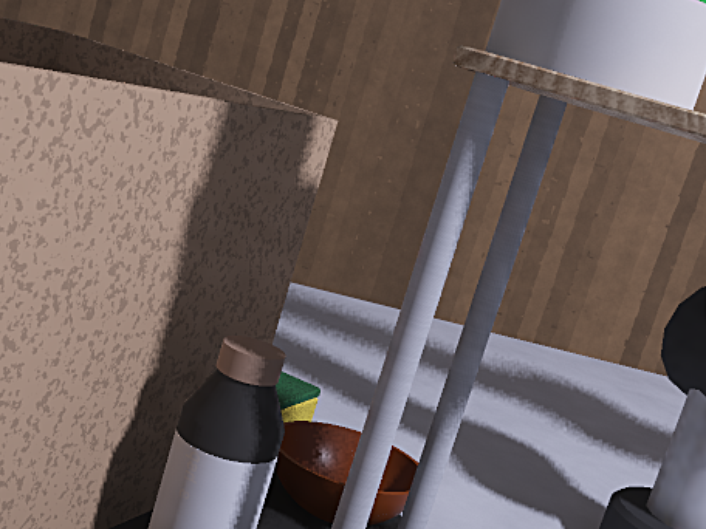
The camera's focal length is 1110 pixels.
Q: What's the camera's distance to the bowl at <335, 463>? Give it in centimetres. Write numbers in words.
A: sixty-nine centimetres
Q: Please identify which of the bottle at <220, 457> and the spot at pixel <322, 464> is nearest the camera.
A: the bottle at <220, 457>
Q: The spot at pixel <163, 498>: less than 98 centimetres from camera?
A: yes
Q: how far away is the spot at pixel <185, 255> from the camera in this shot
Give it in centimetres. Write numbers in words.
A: fifty-three centimetres
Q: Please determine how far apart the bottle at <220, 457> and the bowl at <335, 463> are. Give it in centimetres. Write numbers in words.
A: twenty centimetres
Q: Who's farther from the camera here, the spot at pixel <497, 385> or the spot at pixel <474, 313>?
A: the spot at pixel <497, 385>
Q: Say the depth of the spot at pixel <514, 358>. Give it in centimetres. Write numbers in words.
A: one hundred twenty centimetres
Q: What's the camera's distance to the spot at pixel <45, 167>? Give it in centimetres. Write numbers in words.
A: forty-one centimetres
